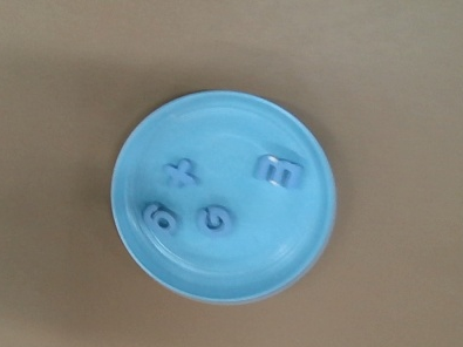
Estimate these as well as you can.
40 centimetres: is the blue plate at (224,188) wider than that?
No.
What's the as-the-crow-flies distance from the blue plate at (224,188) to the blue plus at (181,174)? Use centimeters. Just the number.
4.2
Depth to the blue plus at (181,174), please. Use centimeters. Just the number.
41.6
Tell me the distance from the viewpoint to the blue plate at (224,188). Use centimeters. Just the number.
42.0
